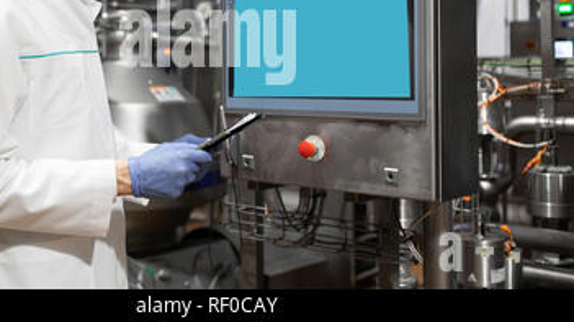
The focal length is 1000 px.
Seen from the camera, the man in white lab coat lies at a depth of 2.0 metres.
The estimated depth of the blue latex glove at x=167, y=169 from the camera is 1.9 metres.
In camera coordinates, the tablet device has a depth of 2.0 metres.
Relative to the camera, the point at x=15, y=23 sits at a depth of 1.9 metres.
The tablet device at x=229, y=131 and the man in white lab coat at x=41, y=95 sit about 0.4 metres from each other.
